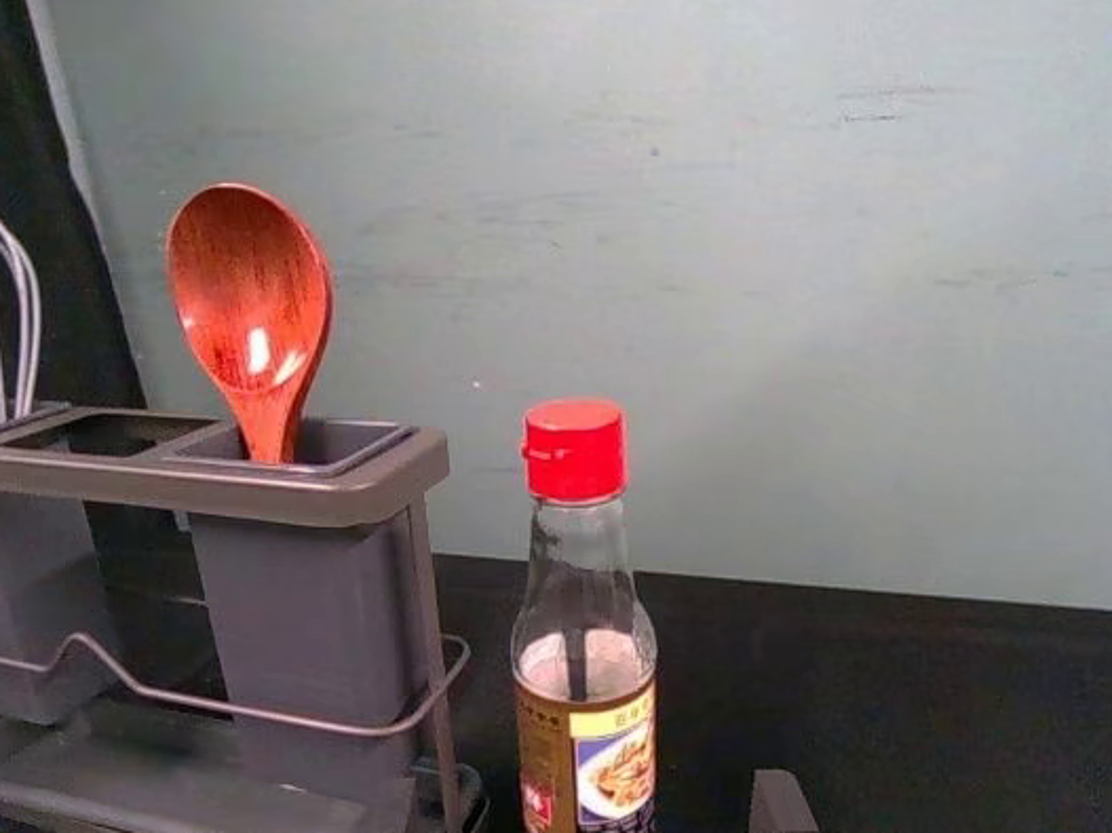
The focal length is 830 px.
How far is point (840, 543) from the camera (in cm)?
79.2
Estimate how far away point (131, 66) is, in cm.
81.2
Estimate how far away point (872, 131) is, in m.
0.66
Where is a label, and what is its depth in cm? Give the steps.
Position in the image: (587, 751)
Edge pixels: (522, 780), (653, 780)
Size in the image = 653 − 522 = 131 px
Physical size ≈ 4.4 cm
Depth = focal length × physical size ÷ size in the image = 830 × 4.4 ÷ 131 = 27.9 cm
